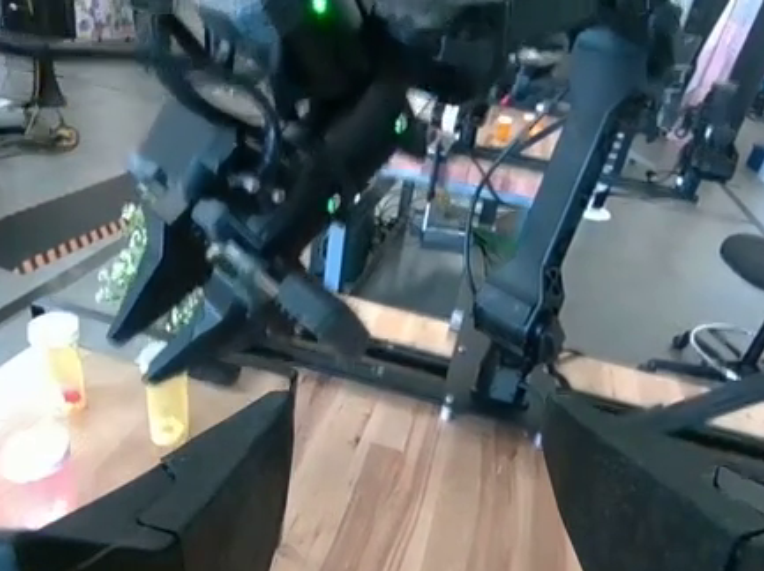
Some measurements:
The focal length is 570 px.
The along-axis distance from the fingertips to the yellow bottle located at (53, 328) works out to twenty-two centimetres.
Relative to my fingers, the yellow bottle located at (53, 328) is on my left.
